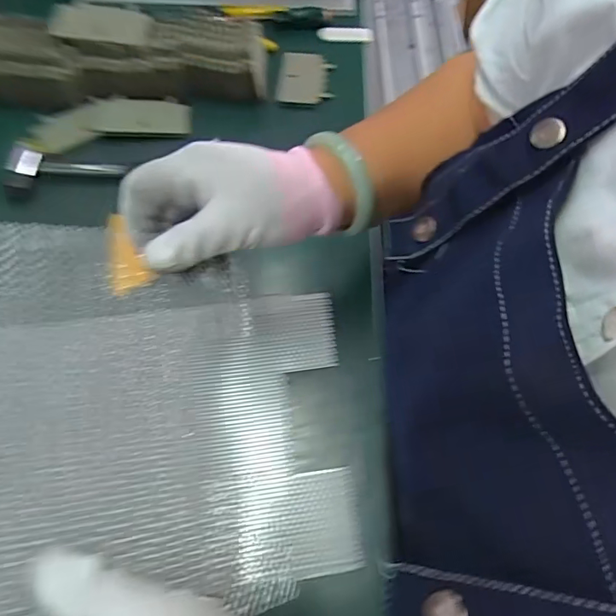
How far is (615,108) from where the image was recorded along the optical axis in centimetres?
16.8

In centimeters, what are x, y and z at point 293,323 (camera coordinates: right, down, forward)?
(-0.9, 1.1, 40.3)

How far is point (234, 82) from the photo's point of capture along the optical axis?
50.7 centimetres

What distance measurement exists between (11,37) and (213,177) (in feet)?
1.273

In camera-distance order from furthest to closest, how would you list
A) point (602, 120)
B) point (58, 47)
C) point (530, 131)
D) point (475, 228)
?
point (58, 47) → point (475, 228) → point (530, 131) → point (602, 120)

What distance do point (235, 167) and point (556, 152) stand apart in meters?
0.172

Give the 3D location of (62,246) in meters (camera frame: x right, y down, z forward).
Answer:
(-0.130, -0.034, 0.280)

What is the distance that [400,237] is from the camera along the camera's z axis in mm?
263

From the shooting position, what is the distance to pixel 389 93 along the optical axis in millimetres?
785

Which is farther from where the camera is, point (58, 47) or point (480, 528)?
point (58, 47)

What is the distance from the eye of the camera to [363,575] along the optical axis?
1.074 ft

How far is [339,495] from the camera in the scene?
0.351 m

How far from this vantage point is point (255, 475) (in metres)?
0.358

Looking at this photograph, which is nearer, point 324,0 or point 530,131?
point 530,131

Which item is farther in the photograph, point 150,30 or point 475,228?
point 150,30

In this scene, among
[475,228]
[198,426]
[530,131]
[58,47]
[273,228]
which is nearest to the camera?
[530,131]

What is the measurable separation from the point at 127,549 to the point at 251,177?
24.0 cm

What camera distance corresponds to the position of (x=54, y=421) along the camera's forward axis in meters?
0.343

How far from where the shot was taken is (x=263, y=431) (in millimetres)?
374

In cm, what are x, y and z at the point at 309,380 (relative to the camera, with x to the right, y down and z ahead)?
(0.3, 5.5, 39.0)

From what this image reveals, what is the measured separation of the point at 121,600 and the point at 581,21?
27.9 centimetres

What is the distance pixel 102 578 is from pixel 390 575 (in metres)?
0.105

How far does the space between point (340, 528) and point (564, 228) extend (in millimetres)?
254
